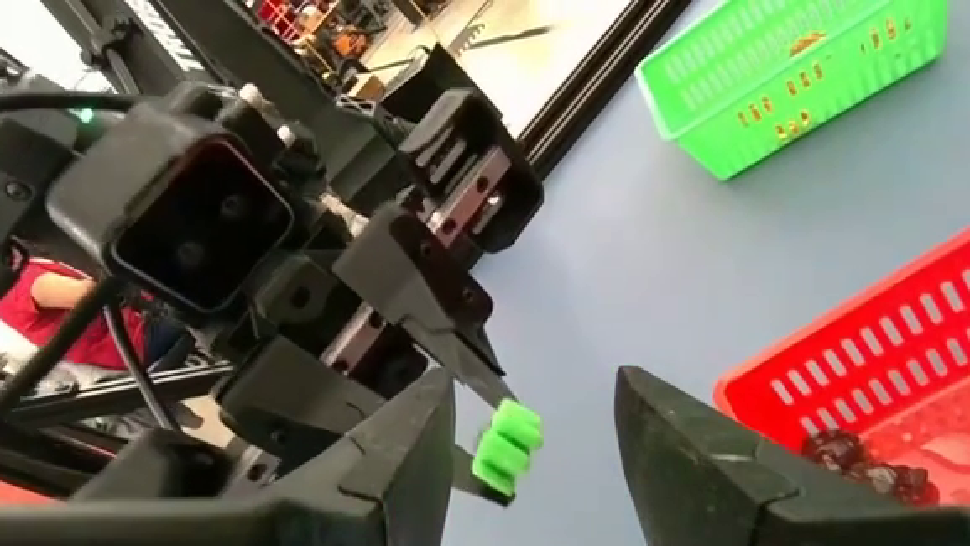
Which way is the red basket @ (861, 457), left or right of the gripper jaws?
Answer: right
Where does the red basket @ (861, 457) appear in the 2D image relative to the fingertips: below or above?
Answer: below
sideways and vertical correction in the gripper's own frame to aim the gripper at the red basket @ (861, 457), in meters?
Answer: right by 0.13, down by 0.07
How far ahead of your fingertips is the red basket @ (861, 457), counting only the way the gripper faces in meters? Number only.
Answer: 0.08
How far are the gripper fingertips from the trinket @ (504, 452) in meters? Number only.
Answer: 0.02
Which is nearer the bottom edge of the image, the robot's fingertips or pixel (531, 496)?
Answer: pixel (531, 496)
